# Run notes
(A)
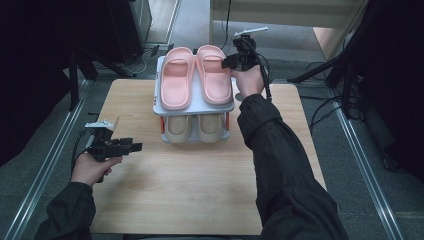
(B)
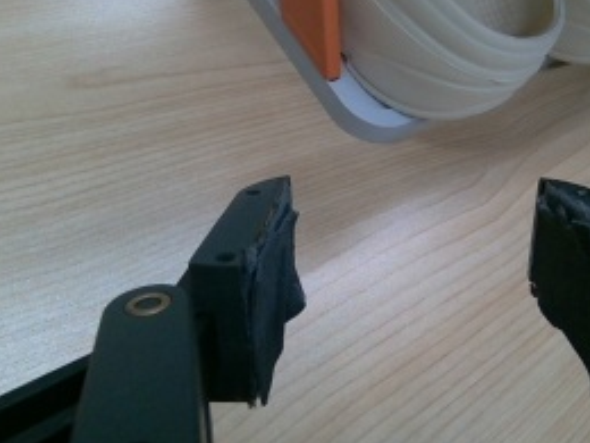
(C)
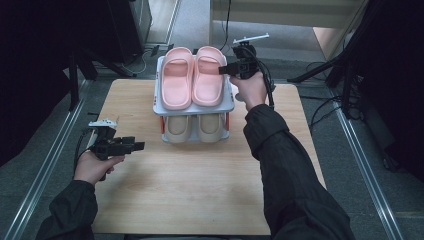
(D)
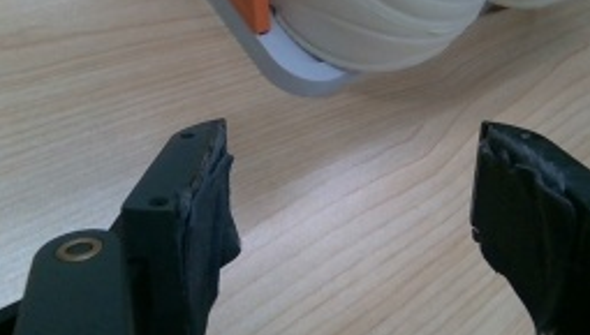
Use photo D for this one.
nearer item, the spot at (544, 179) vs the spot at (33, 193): spot at (544, 179)
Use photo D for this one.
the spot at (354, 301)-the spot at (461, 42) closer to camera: spot at (354, 301)
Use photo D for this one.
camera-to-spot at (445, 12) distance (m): 0.180
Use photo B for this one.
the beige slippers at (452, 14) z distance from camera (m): 0.168
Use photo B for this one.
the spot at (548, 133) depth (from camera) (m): 0.246
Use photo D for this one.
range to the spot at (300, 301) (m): 0.173
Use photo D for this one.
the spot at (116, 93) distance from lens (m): 0.182
